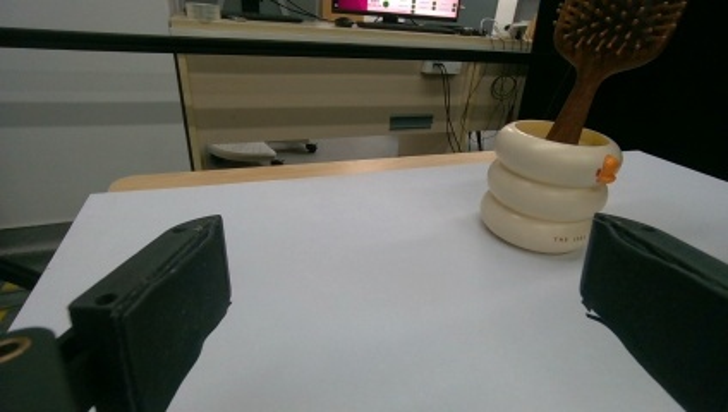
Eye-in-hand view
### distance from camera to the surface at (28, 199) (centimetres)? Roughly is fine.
120 centimetres

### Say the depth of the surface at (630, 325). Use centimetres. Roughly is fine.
8 centimetres

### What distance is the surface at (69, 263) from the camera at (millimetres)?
275 millimetres

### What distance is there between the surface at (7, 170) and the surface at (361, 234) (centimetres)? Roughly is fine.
137 centimetres

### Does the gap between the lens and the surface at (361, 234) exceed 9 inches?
yes

